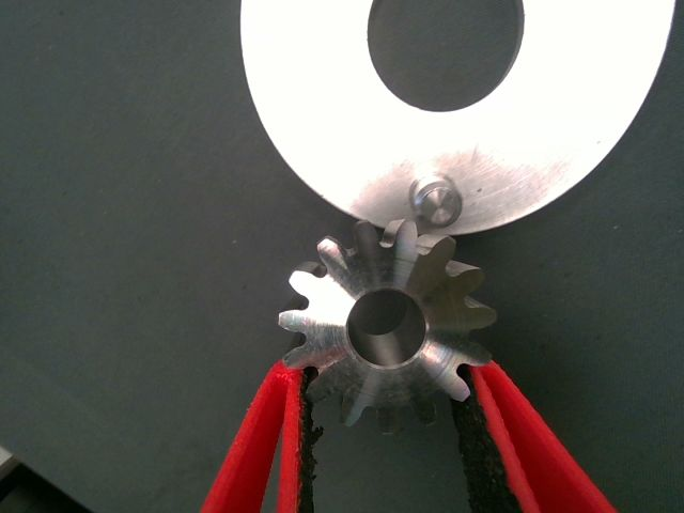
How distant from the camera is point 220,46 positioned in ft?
0.49

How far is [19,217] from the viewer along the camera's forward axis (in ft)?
0.58

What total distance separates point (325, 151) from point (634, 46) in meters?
0.10

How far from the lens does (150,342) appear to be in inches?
7.30

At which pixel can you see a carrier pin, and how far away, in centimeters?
(436, 201), 12.2 centimeters

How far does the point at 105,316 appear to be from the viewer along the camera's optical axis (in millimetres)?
185

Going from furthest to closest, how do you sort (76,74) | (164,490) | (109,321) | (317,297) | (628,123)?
1. (164,490)
2. (109,321)
3. (76,74)
4. (628,123)
5. (317,297)

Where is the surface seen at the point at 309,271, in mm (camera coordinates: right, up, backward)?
(-7, -2, -83)

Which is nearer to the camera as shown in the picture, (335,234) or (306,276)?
(306,276)

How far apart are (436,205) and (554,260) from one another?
6.4 cm

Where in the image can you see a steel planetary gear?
(385, 326)

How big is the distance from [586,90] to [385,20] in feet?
0.23

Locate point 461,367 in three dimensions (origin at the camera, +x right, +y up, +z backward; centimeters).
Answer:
(2.4, -2.1, -8.4)

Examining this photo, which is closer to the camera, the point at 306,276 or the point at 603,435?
the point at 306,276

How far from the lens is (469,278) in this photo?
8.1cm

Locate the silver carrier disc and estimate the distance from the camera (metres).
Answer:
[310, 118], 0.145 metres

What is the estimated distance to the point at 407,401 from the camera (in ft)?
0.27

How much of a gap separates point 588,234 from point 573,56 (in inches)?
2.44

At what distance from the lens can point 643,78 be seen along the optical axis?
0.424ft

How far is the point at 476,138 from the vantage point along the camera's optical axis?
0.14 m
